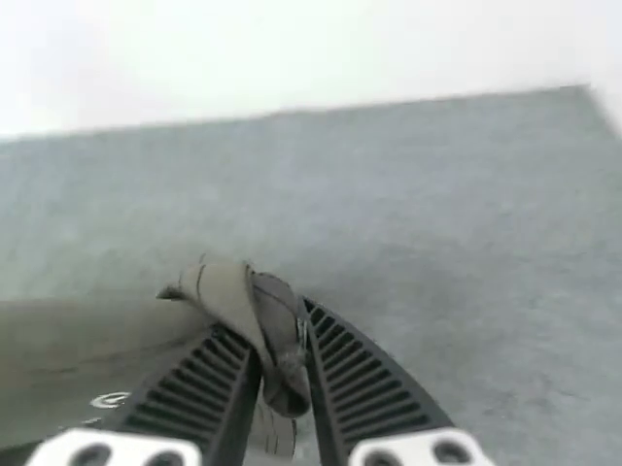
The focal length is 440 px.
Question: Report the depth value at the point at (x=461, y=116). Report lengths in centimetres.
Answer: Roughly 55.5 centimetres

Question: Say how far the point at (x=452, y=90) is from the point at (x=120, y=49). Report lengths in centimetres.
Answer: Roughly 38.2 centimetres

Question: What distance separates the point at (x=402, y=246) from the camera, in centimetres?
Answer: Roughly 45.2 centimetres

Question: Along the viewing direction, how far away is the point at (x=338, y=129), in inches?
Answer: Roughly 21.1 inches

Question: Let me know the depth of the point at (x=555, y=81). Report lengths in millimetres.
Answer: Roughly 567 millimetres

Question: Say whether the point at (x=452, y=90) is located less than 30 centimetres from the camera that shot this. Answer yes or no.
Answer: No

